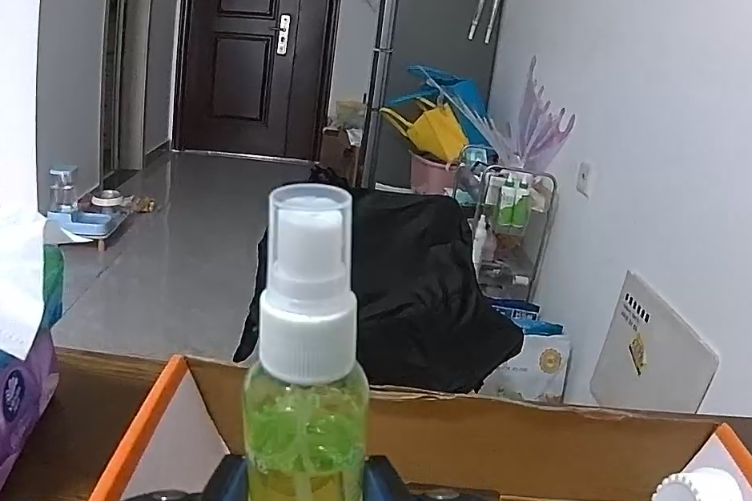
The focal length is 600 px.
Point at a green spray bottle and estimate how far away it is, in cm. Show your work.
Position in the image: (304, 386)
Opposite edges: (244, 390), (368, 399)
Apparent size = sqrt((368 - 244)**2 + (399 - 390)**2) = 124 px
Physical size ~ 2.9 cm
Distance from the camera = focal length * physical size / apparent size = 600 * 2.9 / 124 = 14.0 cm
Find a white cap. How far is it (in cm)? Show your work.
Position in the image: (309, 303)
Opposite edges: (307, 184), (307, 384)
Apparent size = 384 - 184 = 200 px
Physical size ~ 4.3 cm
Distance from the camera = focal length * physical size / apparent size = 600 * 4.3 / 200 = 12.9 cm
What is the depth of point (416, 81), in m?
2.527
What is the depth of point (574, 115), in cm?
166.7
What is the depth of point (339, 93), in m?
4.291
